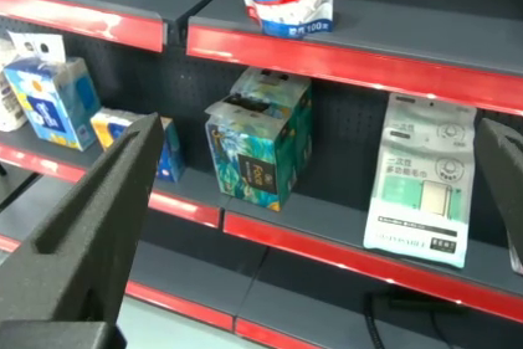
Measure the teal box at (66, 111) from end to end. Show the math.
Actual size: about 19.4 cm
Edge pixels: (40, 60), (85, 148)
Apparent size = sqrt((85 - 40)^2 + (148 - 60)^2) = 99 px
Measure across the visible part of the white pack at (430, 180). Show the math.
Actual size: about 16.3 cm
Edge pixels: (377, 171), (471, 188)
Apparent size = sqrt((471 - 377)^2 + (188 - 171)^2) = 96 px
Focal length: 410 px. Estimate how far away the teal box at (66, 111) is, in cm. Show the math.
Distance from the camera = focal length * actual size / apparent size = 410 * 19.4 / 99 = 80.3 cm
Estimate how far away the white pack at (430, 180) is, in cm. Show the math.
Distance from the camera = focal length * actual size / apparent size = 410 * 16.3 / 96 = 69.6 cm
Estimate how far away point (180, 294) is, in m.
0.973
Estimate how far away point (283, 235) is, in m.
0.731
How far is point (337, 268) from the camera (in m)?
1.048
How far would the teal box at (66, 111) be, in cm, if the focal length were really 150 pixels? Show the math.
Distance from the camera = focal length * actual size / apparent size = 150 * 19.4 / 99 = 29.4 cm
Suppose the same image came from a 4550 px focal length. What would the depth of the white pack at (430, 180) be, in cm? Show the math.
Distance from the camera = focal length * actual size / apparent size = 4550 * 16.3 / 96 = 772.6 cm
